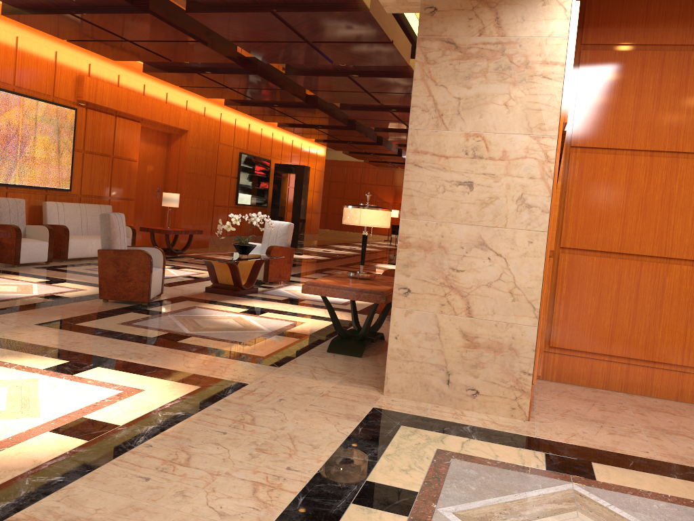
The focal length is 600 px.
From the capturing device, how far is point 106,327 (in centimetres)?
533

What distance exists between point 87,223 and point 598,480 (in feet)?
31.7

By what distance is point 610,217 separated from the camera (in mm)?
4665

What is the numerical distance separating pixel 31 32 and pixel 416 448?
9.36 meters

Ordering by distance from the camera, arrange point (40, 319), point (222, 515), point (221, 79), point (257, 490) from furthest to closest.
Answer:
point (221, 79) → point (40, 319) → point (257, 490) → point (222, 515)

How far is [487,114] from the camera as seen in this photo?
384cm

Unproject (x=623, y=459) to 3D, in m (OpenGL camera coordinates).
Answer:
(1.51, -1.22, -3.29)

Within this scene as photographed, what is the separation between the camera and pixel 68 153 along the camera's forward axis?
1041 centimetres

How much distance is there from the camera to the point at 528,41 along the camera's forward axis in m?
3.76

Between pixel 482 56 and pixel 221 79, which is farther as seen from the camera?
pixel 221 79

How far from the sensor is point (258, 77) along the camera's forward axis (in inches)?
390

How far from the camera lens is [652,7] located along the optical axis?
4.56 metres

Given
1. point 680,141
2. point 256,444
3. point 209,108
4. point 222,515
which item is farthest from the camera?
point 209,108

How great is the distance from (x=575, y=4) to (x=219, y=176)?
1276cm

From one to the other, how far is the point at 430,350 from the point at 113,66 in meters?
9.78

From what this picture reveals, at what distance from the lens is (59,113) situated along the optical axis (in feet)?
33.2

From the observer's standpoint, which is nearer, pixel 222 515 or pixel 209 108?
pixel 222 515

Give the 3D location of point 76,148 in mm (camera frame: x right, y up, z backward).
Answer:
(-4796, 1561, -10638)

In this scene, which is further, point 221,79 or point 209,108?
point 209,108

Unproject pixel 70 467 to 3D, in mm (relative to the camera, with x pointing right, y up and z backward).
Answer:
(-1197, -1002, -2603)

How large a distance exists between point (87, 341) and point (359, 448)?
2713mm

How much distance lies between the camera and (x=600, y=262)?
4692 millimetres

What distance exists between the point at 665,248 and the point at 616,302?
0.54 metres
